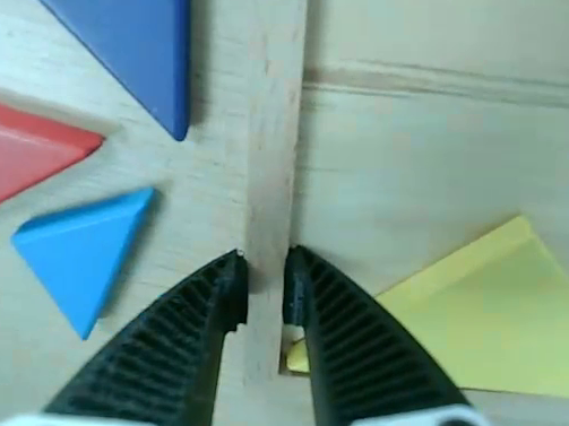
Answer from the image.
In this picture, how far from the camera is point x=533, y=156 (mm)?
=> 114 mm
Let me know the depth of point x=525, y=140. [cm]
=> 11.2 cm
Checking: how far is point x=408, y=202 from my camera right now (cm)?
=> 12.3 cm
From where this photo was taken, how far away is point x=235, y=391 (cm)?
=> 16.3 cm
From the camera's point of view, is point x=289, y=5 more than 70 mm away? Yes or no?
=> yes
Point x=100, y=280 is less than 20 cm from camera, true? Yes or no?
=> yes
